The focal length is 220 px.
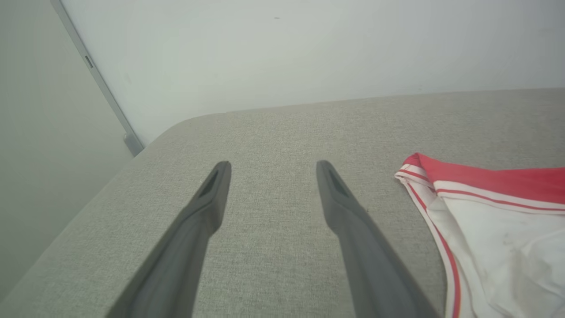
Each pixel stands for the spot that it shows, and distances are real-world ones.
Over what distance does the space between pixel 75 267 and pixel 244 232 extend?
195mm

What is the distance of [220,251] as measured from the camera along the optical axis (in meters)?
0.203

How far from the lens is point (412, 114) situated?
34.7 centimetres

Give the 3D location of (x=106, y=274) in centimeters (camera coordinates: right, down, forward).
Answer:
(-17.8, 12.4, 20.6)

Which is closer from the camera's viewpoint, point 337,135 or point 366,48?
point 337,135

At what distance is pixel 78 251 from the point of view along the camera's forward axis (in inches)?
9.36

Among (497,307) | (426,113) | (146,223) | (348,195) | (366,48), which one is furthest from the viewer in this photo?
(366,48)

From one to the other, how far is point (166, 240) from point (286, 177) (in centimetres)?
20.6

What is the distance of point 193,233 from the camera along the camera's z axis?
7.0 centimetres

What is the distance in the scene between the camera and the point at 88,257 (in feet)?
0.747

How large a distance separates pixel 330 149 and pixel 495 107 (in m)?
0.279

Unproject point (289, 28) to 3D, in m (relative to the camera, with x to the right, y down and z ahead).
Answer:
(0.018, -0.321, 0.556)

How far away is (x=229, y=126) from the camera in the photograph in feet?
1.407

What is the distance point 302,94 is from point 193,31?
1.169 ft

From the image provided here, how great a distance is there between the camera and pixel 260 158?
1.018 feet

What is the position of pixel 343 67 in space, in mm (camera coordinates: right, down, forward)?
(167, -233, 593)

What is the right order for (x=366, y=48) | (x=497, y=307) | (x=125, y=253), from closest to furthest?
(x=497, y=307), (x=125, y=253), (x=366, y=48)

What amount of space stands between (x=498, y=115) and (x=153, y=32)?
80.8 cm

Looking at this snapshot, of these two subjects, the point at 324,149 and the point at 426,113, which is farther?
the point at 426,113

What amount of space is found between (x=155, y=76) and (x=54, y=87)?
0.267 metres

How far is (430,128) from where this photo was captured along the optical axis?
0.303 meters

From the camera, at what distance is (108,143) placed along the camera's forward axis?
0.741 metres

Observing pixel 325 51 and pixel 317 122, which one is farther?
pixel 325 51
